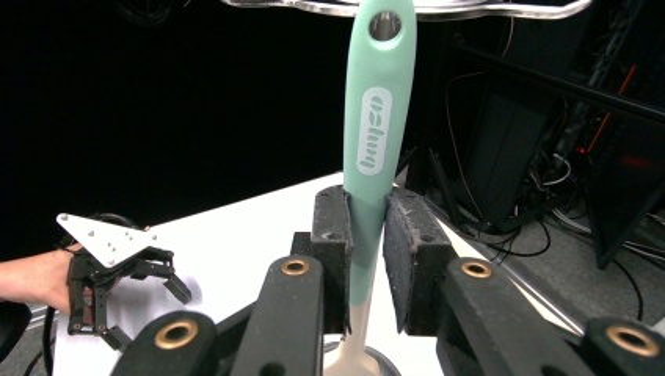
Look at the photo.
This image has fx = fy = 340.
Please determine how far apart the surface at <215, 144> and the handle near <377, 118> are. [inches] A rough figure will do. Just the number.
32

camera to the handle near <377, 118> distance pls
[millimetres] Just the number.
81

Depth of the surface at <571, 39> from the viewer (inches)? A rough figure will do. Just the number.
41

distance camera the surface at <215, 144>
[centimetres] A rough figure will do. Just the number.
82

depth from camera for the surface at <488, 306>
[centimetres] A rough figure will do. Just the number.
6

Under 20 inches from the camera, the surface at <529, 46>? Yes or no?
No

